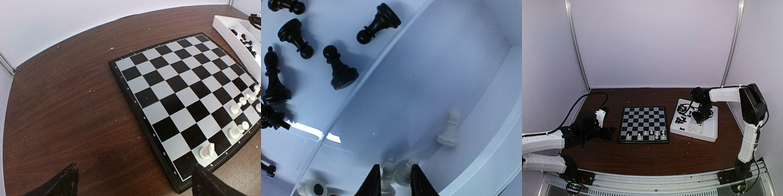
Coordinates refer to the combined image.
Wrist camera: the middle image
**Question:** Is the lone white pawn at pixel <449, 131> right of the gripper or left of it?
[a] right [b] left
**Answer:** a

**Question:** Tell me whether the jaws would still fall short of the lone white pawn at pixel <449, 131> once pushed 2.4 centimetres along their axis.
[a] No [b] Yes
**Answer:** a

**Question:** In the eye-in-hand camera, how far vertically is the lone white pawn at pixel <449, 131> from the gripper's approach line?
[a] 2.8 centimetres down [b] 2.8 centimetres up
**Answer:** b

